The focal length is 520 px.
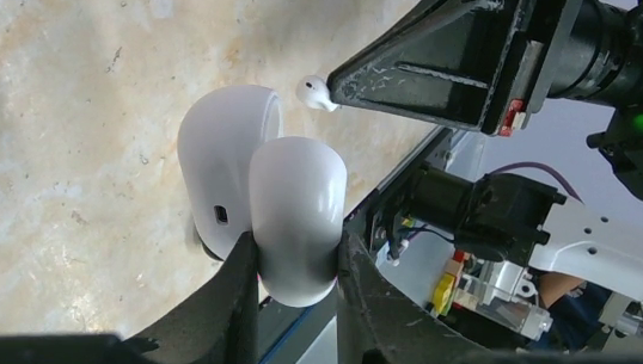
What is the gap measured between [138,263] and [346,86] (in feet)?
0.452

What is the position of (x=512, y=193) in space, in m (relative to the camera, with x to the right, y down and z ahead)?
(0.187, 0.012, 0.516)

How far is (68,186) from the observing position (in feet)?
0.678

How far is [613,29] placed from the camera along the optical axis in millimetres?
281

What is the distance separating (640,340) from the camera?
104.5 cm

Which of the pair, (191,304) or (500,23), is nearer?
(191,304)

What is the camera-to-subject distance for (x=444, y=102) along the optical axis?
0.271 metres

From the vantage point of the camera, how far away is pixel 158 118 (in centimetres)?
23.5

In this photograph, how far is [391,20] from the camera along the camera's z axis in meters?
0.407

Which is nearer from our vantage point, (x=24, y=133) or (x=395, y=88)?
(x=24, y=133)

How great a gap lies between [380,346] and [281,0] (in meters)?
0.240

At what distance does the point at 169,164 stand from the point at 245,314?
0.172 meters

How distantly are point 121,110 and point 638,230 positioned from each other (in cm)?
46.1

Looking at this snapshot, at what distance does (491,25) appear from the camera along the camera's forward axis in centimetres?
26.0

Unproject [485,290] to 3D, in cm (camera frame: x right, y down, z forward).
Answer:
(36.2, 24.0, 115.6)

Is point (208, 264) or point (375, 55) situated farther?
point (208, 264)

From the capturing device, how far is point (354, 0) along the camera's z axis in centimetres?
34.6

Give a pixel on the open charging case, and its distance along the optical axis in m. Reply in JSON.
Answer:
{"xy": [264, 192], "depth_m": 0.117}
